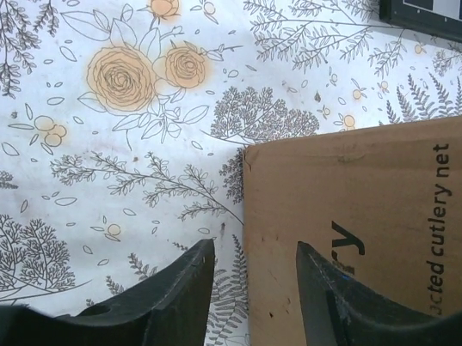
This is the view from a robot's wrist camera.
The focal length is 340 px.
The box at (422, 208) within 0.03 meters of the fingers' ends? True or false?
False
